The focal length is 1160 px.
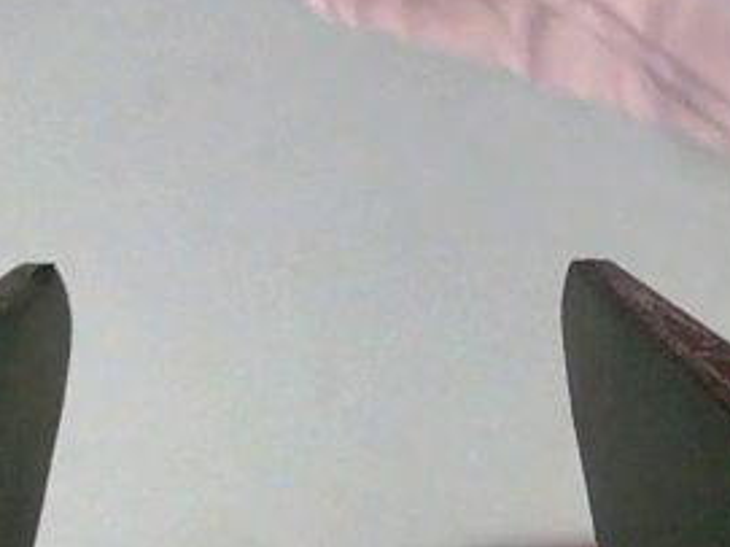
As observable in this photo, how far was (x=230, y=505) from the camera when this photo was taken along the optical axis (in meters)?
0.231

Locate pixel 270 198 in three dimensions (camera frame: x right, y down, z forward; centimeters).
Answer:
(-1.7, -1.4, 21.3)

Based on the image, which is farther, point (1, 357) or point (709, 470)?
point (1, 357)

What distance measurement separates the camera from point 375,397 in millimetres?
230

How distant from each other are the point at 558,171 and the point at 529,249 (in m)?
0.016

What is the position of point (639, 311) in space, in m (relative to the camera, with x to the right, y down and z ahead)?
(0.028, 0.004, 0.122)

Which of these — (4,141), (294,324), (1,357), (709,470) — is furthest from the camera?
(294,324)

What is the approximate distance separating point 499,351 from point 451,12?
0.068 m

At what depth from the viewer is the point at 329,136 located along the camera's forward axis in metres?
0.212

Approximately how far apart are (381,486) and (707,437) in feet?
0.472

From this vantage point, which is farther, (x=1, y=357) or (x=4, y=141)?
(x=4, y=141)

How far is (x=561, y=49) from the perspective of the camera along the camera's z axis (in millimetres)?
216

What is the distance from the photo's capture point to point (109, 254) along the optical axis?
21.0 cm

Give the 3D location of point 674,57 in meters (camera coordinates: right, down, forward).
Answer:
(0.059, -0.041, 0.219)

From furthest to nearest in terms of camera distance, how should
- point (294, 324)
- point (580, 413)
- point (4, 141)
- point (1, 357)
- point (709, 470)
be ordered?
point (294, 324)
point (4, 141)
point (580, 413)
point (1, 357)
point (709, 470)

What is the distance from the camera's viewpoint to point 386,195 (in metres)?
0.218

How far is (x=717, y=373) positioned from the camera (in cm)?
10.5

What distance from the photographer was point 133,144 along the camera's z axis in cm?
20.5

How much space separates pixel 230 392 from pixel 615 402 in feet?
0.363

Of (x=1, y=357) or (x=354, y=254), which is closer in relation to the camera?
(x=1, y=357)

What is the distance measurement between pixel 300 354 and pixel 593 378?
0.097 metres

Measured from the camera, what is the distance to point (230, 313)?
0.218 m

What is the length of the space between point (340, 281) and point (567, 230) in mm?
45
